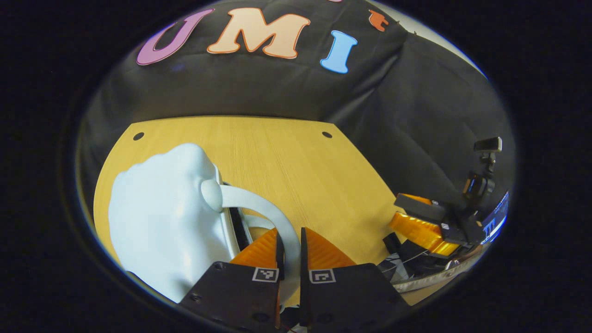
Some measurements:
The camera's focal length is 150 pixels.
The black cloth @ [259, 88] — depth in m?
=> 0.493 meters
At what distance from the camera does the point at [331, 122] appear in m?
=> 0.804 meters
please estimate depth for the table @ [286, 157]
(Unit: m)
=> 0.483 meters
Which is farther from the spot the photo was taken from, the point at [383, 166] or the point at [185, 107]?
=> the point at [383, 166]
